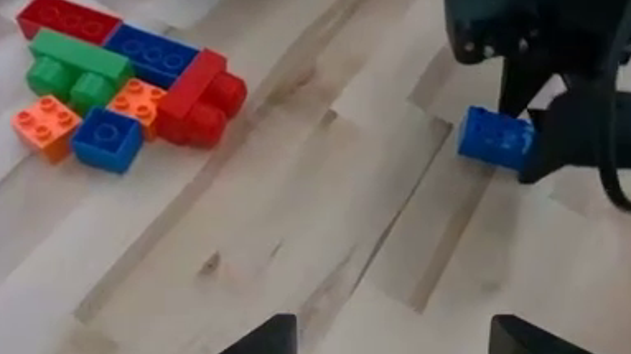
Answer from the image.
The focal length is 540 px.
An arrow in the image starts at the orange block at pixel (48, 122) and ends at the blue brick at pixel (162, 56). Ignoring vertical movement, which way does it point, left or right? right
Of the blue brick at pixel (162, 56) or the orange block at pixel (48, 122), which one would someone be wrong to call the one on the right in this photo? the orange block
